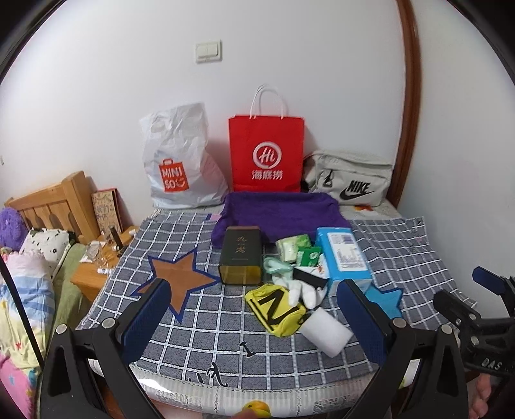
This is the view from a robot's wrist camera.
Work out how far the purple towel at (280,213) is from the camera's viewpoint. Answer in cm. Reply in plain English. The distance from the camera to the purple towel at (280,213) is 58.8 centimetres.
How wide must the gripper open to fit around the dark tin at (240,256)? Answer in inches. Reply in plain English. Width-wise, the dark tin at (240,256) comes in at 3.1 inches.
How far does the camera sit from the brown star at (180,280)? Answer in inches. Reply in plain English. From the lens, the brown star at (180,280) is about 15.1 inches away.
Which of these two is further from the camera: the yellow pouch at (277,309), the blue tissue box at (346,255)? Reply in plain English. Ranking the yellow pouch at (277,309) and the blue tissue box at (346,255) by depth, the farther comes out as the blue tissue box.
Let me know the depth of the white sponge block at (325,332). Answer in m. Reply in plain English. Seen from the camera, the white sponge block at (325,332) lies at a depth of 0.266 metres.
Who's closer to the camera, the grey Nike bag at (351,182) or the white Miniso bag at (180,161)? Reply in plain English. In this photo, of the grey Nike bag at (351,182) and the white Miniso bag at (180,161), the one closer to the camera is the white Miniso bag.
